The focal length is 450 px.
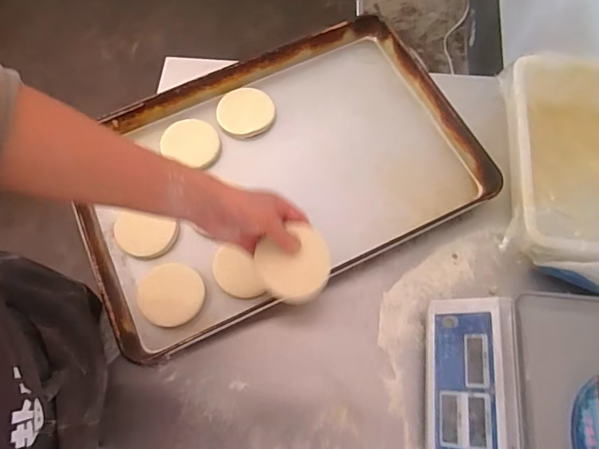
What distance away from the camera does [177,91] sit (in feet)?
2.525

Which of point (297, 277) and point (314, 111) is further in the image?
point (314, 111)

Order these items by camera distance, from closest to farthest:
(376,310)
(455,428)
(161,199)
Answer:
(161,199) < (455,428) < (376,310)

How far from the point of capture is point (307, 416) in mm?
609

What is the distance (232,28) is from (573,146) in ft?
4.991

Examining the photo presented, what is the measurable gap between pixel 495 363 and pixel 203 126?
566 millimetres

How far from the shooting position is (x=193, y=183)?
508mm

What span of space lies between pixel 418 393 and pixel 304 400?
157 millimetres

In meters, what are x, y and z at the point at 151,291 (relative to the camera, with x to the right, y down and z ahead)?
(-0.216, 0.098, 0.662)

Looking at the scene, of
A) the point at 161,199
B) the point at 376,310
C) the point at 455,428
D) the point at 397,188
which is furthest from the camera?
the point at 397,188

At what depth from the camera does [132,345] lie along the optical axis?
610 mm

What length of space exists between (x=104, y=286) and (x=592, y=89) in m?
0.788

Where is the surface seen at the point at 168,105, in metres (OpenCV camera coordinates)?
(-0.224, -0.202, 0.771)

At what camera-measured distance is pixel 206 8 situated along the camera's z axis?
6.103 feet

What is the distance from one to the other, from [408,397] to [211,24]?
5.569 ft

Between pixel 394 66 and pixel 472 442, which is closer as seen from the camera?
pixel 472 442

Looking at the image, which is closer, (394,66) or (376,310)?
(376,310)

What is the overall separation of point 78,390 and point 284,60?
599 mm

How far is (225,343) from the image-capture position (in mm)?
670

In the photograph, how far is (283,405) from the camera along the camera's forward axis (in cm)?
61.4

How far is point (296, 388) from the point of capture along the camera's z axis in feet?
2.034

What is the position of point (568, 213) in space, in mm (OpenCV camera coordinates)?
(368, -14, 619)

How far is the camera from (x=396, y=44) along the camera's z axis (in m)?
0.801
